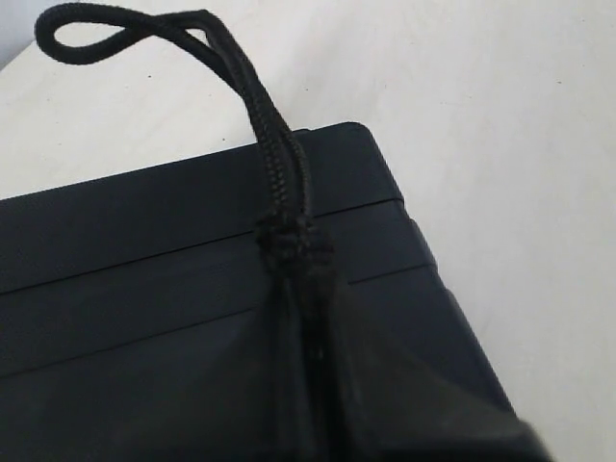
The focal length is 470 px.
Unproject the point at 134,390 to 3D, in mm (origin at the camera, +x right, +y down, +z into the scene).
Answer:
(-57, 60, 158)

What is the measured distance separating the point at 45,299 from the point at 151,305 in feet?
0.133

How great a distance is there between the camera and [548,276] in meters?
0.269

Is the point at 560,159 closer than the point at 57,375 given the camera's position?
No

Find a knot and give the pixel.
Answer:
[292, 243]

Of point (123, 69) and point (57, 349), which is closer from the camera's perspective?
point (57, 349)

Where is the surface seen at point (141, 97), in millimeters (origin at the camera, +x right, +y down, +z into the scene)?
(-131, -89, 379)

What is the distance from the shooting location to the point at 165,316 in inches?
6.74

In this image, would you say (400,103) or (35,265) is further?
(400,103)

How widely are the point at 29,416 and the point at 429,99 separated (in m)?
0.315

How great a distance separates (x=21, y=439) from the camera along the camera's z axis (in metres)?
0.150

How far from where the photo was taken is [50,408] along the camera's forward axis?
155mm

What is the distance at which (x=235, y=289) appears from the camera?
0.580 ft

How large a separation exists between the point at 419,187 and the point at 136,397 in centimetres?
21.6

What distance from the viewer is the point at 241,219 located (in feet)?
0.635

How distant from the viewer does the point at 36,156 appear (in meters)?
0.345

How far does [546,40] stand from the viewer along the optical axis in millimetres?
396

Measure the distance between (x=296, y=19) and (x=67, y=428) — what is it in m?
0.378
